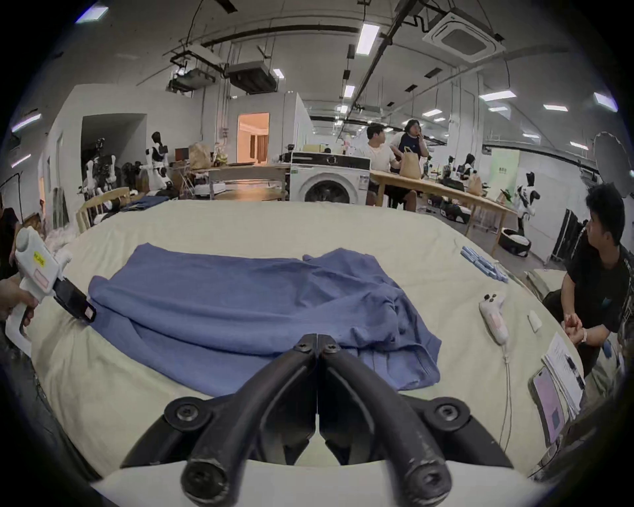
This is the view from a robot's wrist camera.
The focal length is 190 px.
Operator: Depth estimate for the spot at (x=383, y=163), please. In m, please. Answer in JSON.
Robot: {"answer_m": 1.95}
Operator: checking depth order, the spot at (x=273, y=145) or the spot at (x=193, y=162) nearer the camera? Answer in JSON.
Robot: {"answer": "spot at (x=193, y=162)"}
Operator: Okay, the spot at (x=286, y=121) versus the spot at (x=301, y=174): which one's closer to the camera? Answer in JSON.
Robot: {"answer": "spot at (x=301, y=174)"}
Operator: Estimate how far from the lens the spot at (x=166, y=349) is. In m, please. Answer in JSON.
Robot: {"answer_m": 0.18}
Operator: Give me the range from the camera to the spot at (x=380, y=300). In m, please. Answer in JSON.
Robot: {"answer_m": 0.25}
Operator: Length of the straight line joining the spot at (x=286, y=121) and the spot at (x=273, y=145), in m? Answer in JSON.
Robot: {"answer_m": 0.91}
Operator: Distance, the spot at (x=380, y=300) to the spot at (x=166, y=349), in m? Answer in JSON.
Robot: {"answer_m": 0.31}
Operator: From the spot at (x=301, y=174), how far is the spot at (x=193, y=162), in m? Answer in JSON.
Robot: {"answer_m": 0.98}
